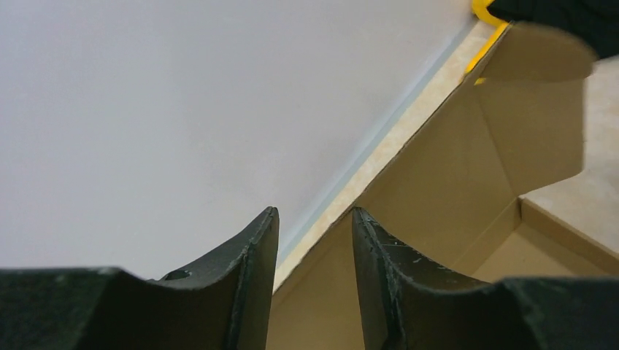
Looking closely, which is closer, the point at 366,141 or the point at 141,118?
the point at 141,118

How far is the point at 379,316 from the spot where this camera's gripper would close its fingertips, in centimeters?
7.0

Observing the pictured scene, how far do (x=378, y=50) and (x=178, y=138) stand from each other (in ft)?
1.10

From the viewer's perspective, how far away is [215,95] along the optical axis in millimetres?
401

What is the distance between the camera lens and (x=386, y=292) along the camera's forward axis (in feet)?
0.25

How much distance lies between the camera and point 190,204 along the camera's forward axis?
45.4cm

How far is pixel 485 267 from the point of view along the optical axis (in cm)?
34.4

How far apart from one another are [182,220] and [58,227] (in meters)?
0.14

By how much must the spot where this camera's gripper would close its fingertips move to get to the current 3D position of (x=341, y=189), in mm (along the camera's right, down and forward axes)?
(47, 7, 412)

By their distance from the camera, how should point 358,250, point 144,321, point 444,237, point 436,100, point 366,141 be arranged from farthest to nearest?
1. point 366,141
2. point 436,100
3. point 444,237
4. point 358,250
5. point 144,321

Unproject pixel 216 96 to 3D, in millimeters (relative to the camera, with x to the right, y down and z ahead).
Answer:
(-126, -100, 403)

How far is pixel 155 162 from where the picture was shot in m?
0.40

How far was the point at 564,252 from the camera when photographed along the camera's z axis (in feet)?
1.03

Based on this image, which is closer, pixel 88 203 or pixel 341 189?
pixel 88 203

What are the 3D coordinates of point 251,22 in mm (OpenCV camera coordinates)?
(-77, -187, 383)

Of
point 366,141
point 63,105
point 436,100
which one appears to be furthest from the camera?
point 366,141

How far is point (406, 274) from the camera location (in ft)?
0.24

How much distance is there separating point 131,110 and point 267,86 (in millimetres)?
172

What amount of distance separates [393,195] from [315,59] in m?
0.30

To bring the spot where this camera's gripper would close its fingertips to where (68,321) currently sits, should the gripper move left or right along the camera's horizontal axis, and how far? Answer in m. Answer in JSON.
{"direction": "left", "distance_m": 0.024}

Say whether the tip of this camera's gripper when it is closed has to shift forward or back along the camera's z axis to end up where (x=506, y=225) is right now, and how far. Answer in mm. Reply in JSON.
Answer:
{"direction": "forward", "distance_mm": 185}

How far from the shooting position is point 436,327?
5.2cm

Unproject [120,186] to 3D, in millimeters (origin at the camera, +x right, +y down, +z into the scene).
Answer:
(-242, 14, 389)

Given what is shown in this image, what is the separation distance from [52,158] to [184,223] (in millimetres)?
178

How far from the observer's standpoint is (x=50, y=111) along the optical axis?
32.4cm

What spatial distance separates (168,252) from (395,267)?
1.532 ft

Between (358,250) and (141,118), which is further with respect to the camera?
(141,118)
